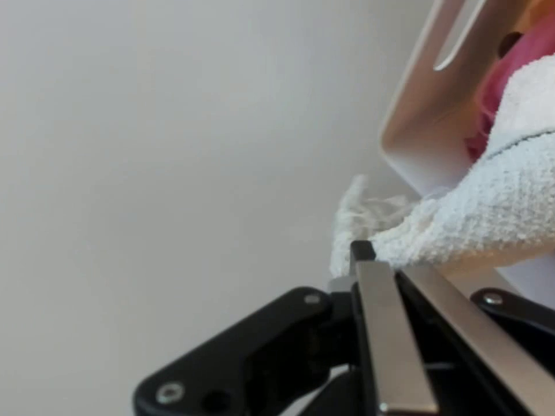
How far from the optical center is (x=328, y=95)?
22.92 inches

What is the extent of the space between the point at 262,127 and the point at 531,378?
520 mm

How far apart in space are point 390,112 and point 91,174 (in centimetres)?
38.0

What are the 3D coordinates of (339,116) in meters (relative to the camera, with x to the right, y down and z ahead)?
(0.086, -0.127, 0.584)

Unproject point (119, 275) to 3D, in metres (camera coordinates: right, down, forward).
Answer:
(-0.204, 0.087, 0.559)

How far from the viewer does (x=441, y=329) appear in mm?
104

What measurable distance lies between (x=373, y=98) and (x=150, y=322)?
0.426 metres

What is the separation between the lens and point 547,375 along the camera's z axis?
0.260 ft

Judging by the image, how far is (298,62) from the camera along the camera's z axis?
579 mm

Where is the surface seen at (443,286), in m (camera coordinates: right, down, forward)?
(0.050, 0.024, 0.126)

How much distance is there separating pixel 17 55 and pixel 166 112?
0.630 feet

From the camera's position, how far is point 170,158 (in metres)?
0.567

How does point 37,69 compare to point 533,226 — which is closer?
point 533,226

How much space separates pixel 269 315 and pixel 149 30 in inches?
21.55

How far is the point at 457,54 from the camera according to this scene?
40.4 centimetres

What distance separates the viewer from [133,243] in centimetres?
56.2

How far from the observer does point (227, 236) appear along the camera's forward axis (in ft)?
1.877

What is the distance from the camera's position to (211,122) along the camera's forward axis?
0.570 meters

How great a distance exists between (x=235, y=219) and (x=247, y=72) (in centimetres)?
19.8

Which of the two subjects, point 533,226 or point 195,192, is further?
point 195,192
